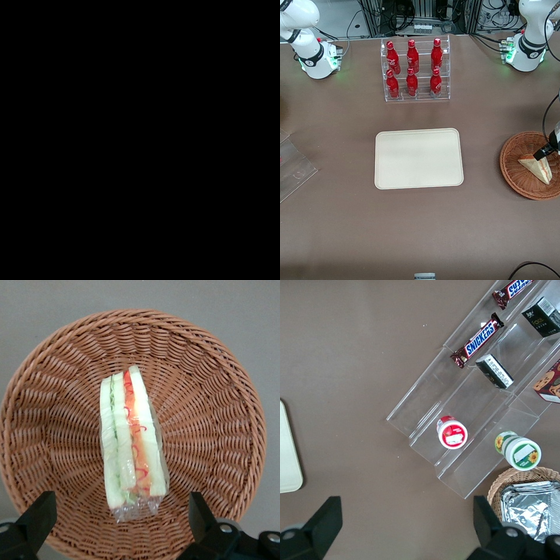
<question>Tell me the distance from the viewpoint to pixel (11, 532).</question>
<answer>102 mm</answer>
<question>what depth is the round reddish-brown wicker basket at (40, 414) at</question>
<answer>275 mm</answer>
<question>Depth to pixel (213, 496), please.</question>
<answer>277 mm</answer>
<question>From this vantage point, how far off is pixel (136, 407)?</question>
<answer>211 mm</answer>
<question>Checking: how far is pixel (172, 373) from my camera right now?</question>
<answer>277 mm</answer>
